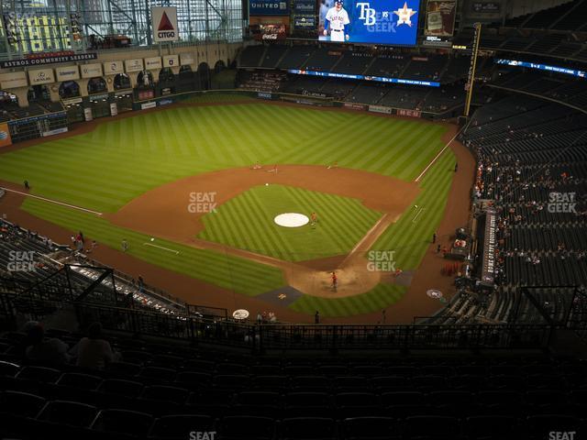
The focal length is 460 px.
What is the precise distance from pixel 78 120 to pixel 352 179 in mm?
40744

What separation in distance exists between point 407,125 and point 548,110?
1648 cm

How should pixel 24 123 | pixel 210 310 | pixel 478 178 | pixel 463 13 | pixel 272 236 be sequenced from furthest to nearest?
pixel 463 13
pixel 24 123
pixel 478 178
pixel 272 236
pixel 210 310

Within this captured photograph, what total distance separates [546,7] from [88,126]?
64.5m

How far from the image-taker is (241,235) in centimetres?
3309

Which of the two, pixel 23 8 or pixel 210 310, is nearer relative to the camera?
pixel 210 310

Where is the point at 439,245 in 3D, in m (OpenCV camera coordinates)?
(9.83, 1.69, 30.91)

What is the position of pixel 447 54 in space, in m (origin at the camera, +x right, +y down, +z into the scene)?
(23.88, -25.73, 71.50)

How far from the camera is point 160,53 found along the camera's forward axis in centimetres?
7038

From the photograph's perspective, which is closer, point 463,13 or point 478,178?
point 478,178

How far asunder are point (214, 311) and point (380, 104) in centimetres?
5178

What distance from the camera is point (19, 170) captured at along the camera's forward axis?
44.9 metres

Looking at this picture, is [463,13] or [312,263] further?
[463,13]

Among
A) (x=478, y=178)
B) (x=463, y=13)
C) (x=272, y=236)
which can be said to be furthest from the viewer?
(x=463, y=13)

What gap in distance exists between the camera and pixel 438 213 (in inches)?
1430

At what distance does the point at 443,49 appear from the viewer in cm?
7188

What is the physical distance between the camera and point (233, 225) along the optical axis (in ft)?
114

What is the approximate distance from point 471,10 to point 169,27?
44.4m

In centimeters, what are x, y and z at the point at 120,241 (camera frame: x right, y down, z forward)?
(-1215, 152, 3234)

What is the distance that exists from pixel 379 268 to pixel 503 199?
1412 centimetres

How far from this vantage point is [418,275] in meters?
28.4

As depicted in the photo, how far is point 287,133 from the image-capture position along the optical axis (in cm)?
5784

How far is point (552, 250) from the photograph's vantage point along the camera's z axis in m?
28.6
